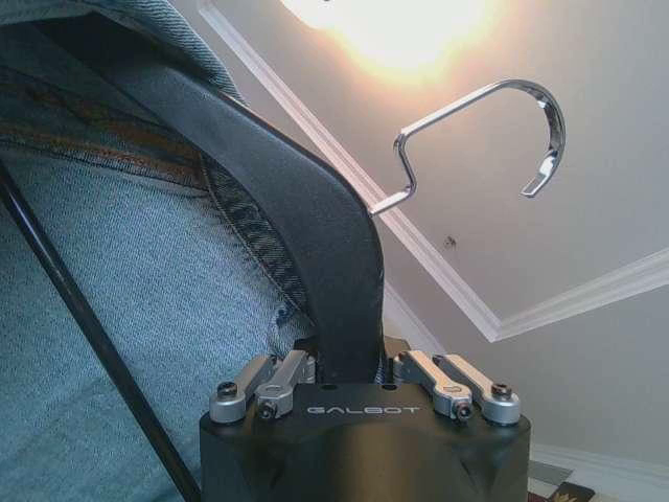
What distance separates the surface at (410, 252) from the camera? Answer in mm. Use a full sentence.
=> In camera coordinates, the surface at (410, 252) has a depth of 3048 mm.
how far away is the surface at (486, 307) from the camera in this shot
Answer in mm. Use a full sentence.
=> From where the picture was taken, the surface at (486, 307) is about 2879 mm away.
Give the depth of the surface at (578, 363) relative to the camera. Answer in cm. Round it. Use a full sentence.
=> The distance between the lens and the surface at (578, 363) is 218 cm.
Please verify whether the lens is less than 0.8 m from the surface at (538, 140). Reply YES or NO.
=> NO
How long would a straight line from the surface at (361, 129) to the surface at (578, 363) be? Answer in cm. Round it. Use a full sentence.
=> The surface at (361, 129) and the surface at (578, 363) sit about 195 cm from each other.
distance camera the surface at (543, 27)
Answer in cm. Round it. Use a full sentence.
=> Seen from the camera, the surface at (543, 27) lies at a depth of 144 cm.
